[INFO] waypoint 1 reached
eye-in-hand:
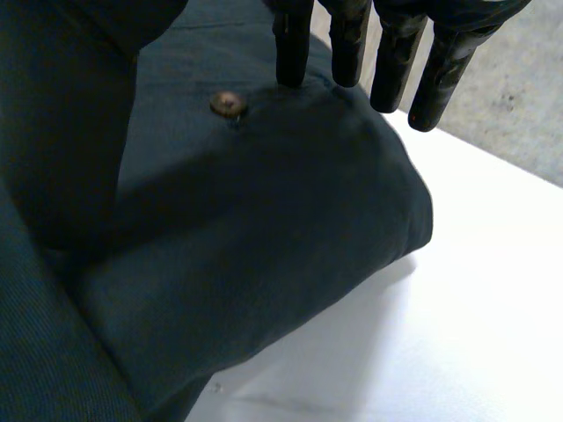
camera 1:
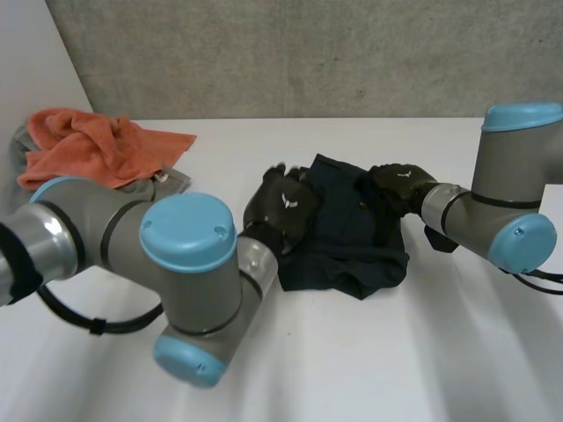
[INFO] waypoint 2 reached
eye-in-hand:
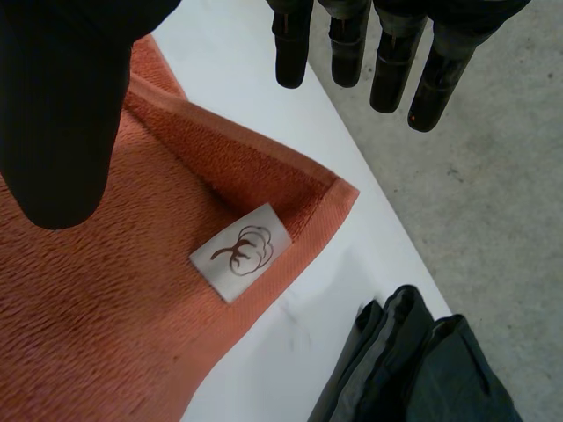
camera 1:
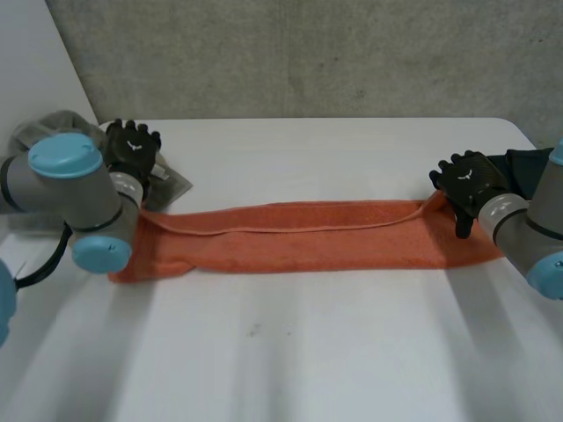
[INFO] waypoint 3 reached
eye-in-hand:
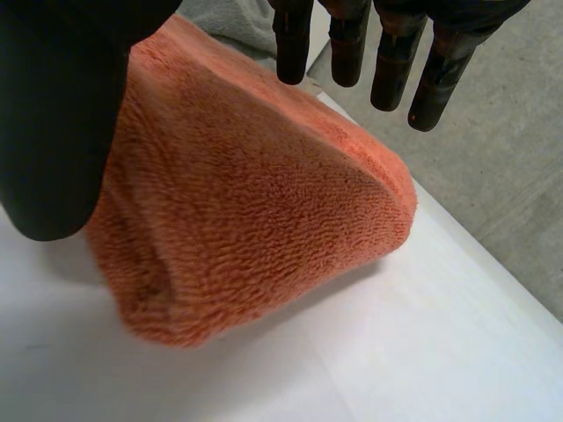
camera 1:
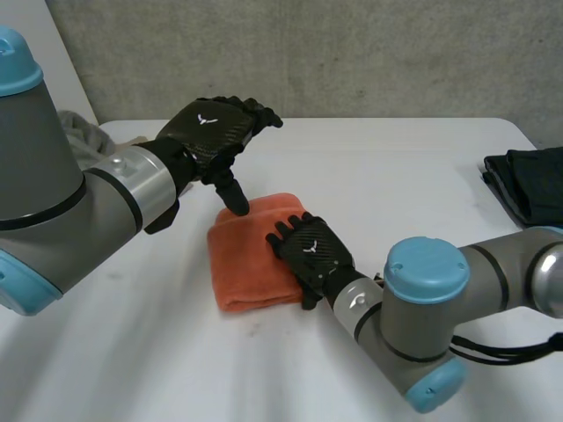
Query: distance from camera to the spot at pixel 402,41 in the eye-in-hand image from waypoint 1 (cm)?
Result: 11.7cm.
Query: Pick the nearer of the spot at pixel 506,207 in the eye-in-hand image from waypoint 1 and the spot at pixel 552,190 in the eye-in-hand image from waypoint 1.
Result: The spot at pixel 506,207 in the eye-in-hand image from waypoint 1.
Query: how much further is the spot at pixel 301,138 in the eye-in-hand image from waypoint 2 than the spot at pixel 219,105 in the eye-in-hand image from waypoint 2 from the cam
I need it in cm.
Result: 10.8cm.
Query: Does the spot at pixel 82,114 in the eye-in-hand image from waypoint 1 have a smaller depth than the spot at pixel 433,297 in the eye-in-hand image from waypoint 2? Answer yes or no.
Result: Yes.
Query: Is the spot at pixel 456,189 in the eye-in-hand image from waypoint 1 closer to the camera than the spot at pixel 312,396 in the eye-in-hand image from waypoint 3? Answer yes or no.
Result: No.
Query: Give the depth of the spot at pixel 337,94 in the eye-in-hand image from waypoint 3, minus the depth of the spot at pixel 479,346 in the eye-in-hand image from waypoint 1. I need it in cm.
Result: 64.2cm.
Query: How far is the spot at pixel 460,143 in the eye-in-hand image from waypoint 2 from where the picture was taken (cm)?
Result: 50.8cm.
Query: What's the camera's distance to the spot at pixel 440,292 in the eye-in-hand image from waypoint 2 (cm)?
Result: 57.0cm.
